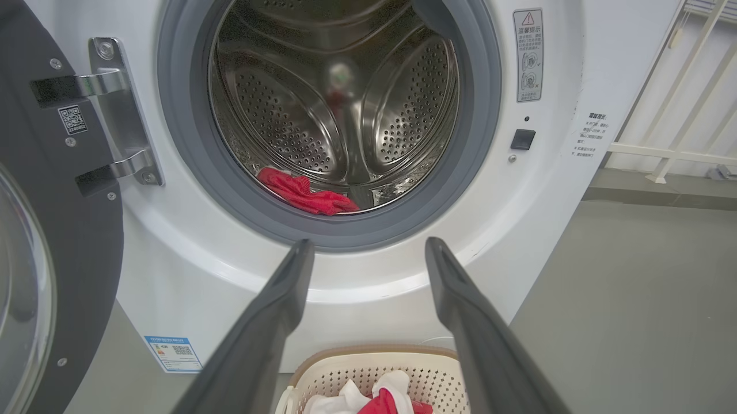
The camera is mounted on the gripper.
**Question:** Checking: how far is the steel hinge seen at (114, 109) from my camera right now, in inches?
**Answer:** 9.8 inches

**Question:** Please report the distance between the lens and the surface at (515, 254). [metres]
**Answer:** 0.386 metres

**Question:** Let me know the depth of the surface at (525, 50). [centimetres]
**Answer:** 26.4 centimetres

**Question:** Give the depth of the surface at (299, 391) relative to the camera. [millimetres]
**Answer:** 409 millimetres

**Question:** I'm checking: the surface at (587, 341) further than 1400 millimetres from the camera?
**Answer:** no

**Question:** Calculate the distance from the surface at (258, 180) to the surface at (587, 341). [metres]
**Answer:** 0.822 metres

